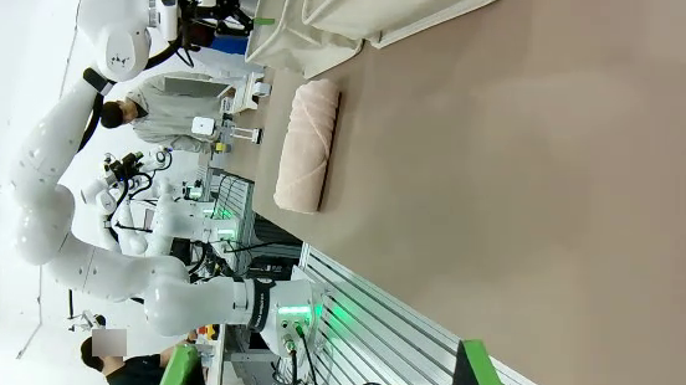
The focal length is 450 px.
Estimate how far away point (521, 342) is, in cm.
32.2
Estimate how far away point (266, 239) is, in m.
2.10
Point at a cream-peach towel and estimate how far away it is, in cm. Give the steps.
Pixel: (311, 143)
Opposite edges: (295, 212), (320, 80)
Span in the image = sqrt((320 - 295)^2 + (212 - 80)^2) = 134 px
Physical span: about 21.3 cm
Distance = focal length * physical span / span in the image = 450 * 21.3 / 134 = 71.5 cm
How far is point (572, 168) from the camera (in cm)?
29.5
